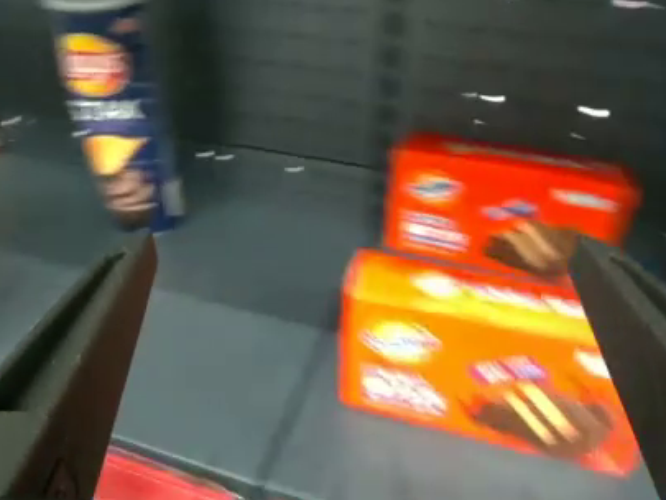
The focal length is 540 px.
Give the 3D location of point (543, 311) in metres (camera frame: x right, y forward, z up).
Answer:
(0.111, 0.287, -0.033)

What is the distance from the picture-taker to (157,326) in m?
0.409

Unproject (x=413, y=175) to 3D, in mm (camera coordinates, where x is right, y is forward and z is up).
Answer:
(68, 459, 63)

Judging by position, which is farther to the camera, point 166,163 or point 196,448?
point 166,163

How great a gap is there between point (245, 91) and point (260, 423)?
299 mm

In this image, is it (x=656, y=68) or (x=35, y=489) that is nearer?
(x=35, y=489)

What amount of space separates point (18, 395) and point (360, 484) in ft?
0.884

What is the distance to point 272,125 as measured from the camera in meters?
0.512

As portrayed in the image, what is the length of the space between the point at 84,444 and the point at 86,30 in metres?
0.381

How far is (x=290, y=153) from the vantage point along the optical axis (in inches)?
20.74

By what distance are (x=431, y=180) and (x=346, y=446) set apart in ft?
0.753

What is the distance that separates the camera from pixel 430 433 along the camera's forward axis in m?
0.344

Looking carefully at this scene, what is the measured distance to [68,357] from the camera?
0.087 metres

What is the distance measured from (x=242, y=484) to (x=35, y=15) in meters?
0.463

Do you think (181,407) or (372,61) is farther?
(372,61)

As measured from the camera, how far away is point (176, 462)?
0.323 meters

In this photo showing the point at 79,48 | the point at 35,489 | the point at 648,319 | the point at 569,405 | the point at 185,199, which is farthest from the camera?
the point at 185,199

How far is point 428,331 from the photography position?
0.303 metres

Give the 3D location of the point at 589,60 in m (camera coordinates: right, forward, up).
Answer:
(0.191, 0.409, 0.141)

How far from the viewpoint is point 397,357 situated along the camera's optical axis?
1.057 ft

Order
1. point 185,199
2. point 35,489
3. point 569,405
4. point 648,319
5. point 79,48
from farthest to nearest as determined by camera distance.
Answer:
point 185,199 → point 79,48 → point 569,405 → point 648,319 → point 35,489

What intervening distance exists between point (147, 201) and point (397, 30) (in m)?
0.255

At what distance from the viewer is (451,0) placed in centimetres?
40.8
